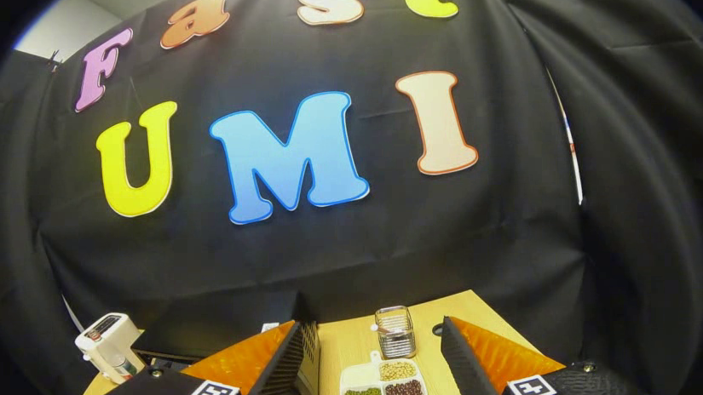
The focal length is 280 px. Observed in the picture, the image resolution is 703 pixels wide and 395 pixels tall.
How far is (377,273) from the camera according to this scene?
2.157 feet

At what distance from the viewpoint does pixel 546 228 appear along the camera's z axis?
0.624m

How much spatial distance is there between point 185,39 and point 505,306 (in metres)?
1.266

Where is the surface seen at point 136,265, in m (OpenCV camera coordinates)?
(-0.633, 0.209, 0.588)

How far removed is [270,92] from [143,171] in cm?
40.4

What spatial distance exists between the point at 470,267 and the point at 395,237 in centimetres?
24.9

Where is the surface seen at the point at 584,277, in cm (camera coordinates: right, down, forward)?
(74.4, 27.9, 59.9)

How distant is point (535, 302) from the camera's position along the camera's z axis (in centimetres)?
63.3

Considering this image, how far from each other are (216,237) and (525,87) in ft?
3.038

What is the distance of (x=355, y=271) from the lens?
0.652 meters

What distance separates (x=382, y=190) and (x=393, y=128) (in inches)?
6.57

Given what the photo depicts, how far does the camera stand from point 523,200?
628 mm

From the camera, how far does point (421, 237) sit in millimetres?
650

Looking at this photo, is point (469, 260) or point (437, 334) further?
point (469, 260)

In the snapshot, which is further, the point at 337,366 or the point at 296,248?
the point at 296,248

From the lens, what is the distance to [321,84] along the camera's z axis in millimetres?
579

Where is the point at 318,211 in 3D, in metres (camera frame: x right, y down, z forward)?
(-0.077, 0.036, 0.622)

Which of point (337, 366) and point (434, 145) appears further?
point (434, 145)

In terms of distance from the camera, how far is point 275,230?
2.033 ft

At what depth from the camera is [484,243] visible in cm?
67.0

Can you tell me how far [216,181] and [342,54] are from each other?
1.488 ft
